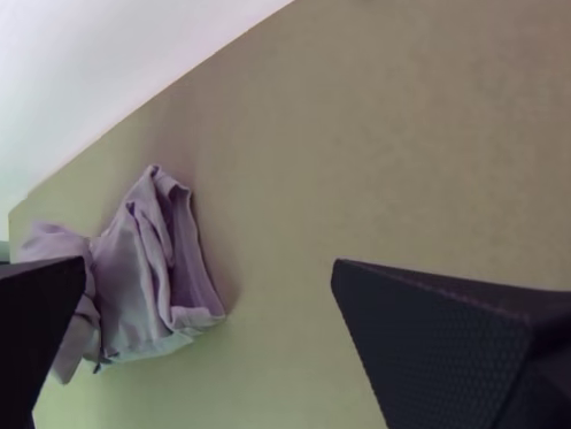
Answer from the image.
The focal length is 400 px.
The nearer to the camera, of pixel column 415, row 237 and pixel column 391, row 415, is pixel column 391, row 415.
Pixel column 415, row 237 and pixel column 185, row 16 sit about 0.307m from each other.
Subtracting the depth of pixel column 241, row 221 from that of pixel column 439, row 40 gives -0.104m.
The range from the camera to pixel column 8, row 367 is 0.061m.
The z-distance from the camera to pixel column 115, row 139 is 0.492m.
